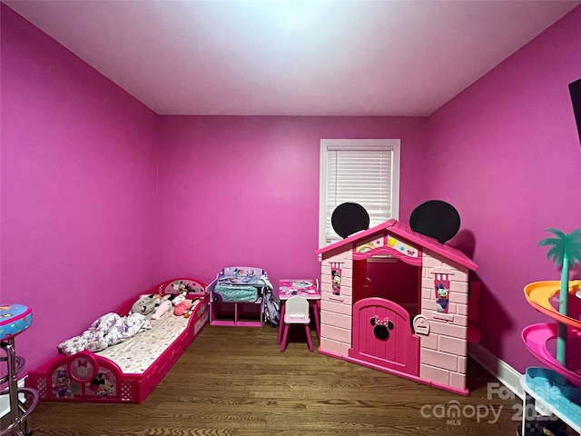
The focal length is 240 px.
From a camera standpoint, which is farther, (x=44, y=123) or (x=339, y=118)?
(x=339, y=118)

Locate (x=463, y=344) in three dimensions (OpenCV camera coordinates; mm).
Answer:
(1235, 904, 1720)

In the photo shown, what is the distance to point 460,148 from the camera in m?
2.32

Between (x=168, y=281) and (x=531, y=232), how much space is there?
3437 millimetres

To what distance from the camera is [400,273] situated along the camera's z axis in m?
2.92

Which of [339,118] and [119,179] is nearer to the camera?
[119,179]

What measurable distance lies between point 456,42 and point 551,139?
87 cm

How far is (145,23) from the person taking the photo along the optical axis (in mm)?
1496

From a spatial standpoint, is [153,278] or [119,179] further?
[153,278]

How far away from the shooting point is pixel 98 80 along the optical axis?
2082mm

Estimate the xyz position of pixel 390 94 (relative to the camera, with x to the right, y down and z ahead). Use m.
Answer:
(0.98, -1.21, 2.35)

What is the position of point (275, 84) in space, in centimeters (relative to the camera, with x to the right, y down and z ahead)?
(-14, -121, 218)

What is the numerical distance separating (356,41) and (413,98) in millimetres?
1154

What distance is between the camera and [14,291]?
59.8 inches

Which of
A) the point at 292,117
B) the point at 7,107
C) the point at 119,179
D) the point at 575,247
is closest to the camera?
the point at 575,247

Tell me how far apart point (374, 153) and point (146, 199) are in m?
2.77

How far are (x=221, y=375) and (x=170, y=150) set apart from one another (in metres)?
2.53

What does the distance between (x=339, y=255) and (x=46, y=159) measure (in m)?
2.30

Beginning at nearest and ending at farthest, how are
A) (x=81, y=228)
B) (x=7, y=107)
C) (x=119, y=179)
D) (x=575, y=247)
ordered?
1. (x=575, y=247)
2. (x=7, y=107)
3. (x=81, y=228)
4. (x=119, y=179)

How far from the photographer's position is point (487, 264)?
77.7 inches

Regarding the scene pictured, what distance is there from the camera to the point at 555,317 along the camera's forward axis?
103cm

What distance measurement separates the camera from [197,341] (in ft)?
7.79

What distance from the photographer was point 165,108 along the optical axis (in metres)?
2.79
